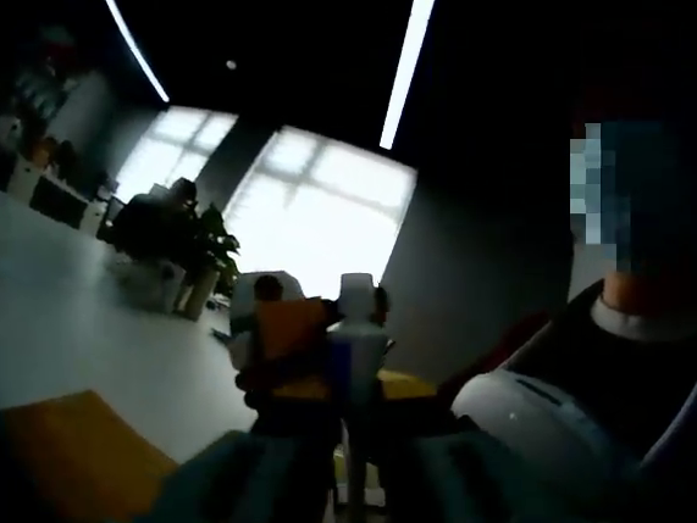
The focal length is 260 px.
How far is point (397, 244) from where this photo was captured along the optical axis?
8.661 ft

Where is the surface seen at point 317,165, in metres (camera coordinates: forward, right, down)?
(2.836, -0.362, -1.125)

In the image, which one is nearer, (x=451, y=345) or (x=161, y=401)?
(x=161, y=401)

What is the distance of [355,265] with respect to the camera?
2.57 metres

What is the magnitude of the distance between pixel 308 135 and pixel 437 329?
2700 mm

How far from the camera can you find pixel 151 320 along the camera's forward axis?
46.5 centimetres

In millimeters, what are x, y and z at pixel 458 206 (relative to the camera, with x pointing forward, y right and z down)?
(2646, 1229, -618)

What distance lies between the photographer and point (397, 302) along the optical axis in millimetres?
2444

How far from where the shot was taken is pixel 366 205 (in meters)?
2.74

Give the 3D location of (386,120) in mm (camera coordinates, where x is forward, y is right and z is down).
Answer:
(2072, 337, -1295)

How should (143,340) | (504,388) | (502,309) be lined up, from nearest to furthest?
(504,388) → (143,340) → (502,309)

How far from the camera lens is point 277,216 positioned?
2.67 metres

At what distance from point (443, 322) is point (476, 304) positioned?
38.5 centimetres

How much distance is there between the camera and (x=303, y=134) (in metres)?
2.94

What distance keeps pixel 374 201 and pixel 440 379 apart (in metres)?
1.97

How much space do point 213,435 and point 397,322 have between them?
228.0 cm

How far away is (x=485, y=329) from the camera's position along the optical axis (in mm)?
2172

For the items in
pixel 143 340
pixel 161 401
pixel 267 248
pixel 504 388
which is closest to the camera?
pixel 504 388

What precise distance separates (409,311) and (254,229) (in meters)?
1.82

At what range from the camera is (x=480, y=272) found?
236.5 centimetres

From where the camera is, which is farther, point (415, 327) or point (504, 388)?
point (415, 327)

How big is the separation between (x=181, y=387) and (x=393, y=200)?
8.927 feet
